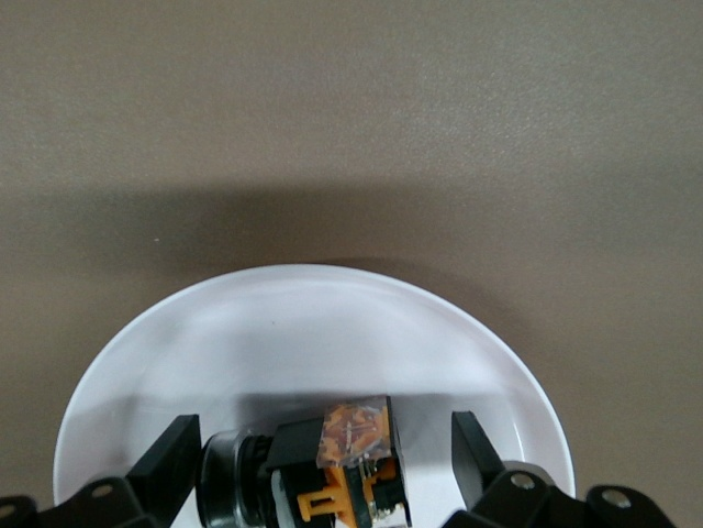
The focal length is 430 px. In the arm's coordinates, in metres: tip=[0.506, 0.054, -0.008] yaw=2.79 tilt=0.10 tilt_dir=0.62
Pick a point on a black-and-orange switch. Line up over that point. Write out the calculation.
Black-and-orange switch: at (335, 474)
Going straight down, the gripper lands at: (325, 420)
Gap right in the image ~ 0.007 m
Gap up in the image ~ 0.002 m
Image right, in the arm's axes = (cos(yaw), sin(yaw)) = (cos(2.79), sin(2.79)) = (-0.939, 0.344)
Image up, in the arm's axes = (-sin(yaw), cos(yaw)) = (-0.344, -0.939)
Move = gap right * image right + gap up * image up = 0.007 * (-0.939, 0.344) + 0.002 * (-0.344, -0.939) = (-0.007, 0.001) m
Goal = tip + move = (0.506, 0.054) + (-0.007, 0.001) = (0.499, 0.055) m
Distance to move = sqrt((-0.007)**2 + 0.001**2) = 0.007 m
Already lined up (within 0.02 m)? 0.007 < 0.02, so yes
